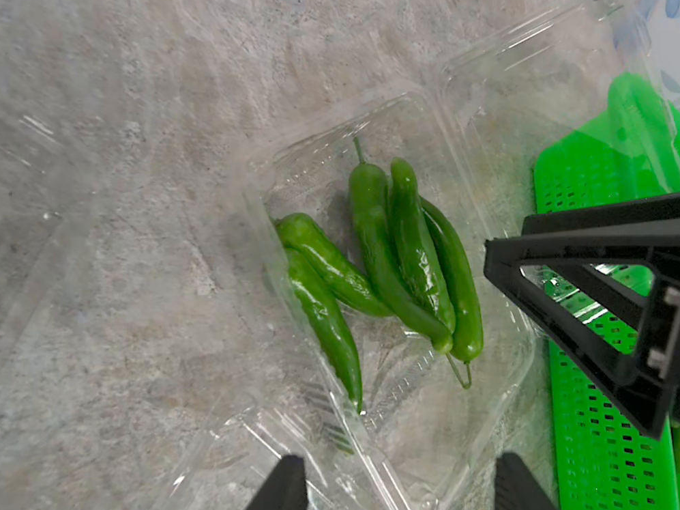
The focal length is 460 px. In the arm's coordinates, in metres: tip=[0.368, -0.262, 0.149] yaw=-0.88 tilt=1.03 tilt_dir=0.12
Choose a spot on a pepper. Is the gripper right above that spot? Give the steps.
Pepper: at (300, 232)
Going straight down, the gripper lands at: (182, 425)
Error right in the image ≈ 0.034 m
Error up in the image ≈ 0.078 m
Image right, in the arm's axes = (cos(yaw), sin(yaw)) = (cos(-0.88), sin(-0.88)) = (0.637, -0.771)
Image up, in the arm's axes = (-sin(yaw), cos(yaw)) = (0.771, 0.637)
Move = error right × image right + error up × image up = 0.034 × (0.637, -0.771) + 0.078 × (0.771, 0.637) = (0.082, 0.023) m
Goal = tip + move = (0.368, -0.262) + (0.082, 0.023) = (0.450, -0.239) m
Distance to move = √(0.082² + 0.023²) = 0.085 m
Lined up (within 0.02 m)? 0.085 ≥ 0.02, so no
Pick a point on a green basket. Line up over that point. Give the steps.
Green basket: at (659, 502)
Going straight down, the gripper lands at: (182, 425)
Error right in the image ≈ 0.255 m
Error up in the image ≈ -0.049 m
Image right, in the arm's axes = (cos(yaw), sin(yaw)) = (cos(-0.88), sin(-0.88)) = (0.637, -0.771)
Image up, in the arm's axes = (-sin(yaw), cos(yaw)) = (0.771, 0.637)
Move = error right × image right + error up × image up = 0.255 × (0.637, -0.771) + (-0.049) × (0.771, 0.637) = (0.125, -0.228) m
Goal = tip + move = (0.368, -0.262) + (0.125, -0.228) = (0.493, -0.490) m
Distance to move = √(0.125² + (-0.228)²) = 0.260 m
Lined up before the move (within 0.02 m)? 0.260 ≥ 0.02, so no
